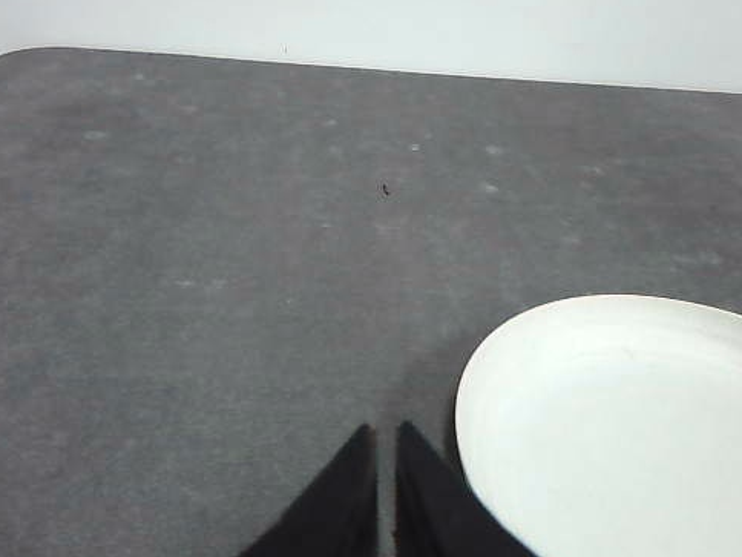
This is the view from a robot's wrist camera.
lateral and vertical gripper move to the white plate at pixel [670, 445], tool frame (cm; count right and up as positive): 12.0, -10.1
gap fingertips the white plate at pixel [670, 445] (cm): 21.7
